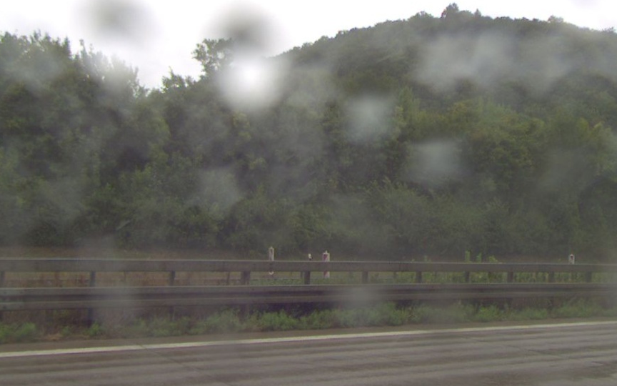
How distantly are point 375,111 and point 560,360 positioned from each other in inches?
1558

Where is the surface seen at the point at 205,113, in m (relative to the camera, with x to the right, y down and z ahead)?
(-6.09, -4.47, 41.25)

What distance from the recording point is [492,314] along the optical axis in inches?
565

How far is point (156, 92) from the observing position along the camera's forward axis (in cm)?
4218

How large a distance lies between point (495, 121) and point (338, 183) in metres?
14.7

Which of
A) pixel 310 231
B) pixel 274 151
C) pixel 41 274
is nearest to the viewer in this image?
pixel 41 274

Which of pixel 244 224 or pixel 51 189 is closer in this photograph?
pixel 51 189

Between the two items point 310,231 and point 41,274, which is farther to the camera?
point 310,231

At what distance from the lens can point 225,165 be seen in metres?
42.4

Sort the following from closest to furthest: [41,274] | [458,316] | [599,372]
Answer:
[599,372]
[41,274]
[458,316]

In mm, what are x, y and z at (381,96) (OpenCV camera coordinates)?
(5393, -6893, 53703)

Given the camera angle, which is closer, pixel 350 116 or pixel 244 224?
pixel 244 224

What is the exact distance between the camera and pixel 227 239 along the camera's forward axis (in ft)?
126

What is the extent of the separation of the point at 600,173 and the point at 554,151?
472 cm

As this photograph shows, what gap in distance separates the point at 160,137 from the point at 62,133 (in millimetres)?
5889

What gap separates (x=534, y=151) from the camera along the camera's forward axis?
179 ft

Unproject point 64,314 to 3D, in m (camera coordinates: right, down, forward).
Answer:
(-3.81, 1.81, 10.66)

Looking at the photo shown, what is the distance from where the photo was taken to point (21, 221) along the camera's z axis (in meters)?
32.7

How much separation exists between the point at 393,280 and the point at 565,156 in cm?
4671

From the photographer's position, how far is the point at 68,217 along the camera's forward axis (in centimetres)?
3332

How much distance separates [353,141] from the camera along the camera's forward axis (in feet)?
155

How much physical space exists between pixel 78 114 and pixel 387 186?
19.3 meters

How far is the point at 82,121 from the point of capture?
37.7 metres
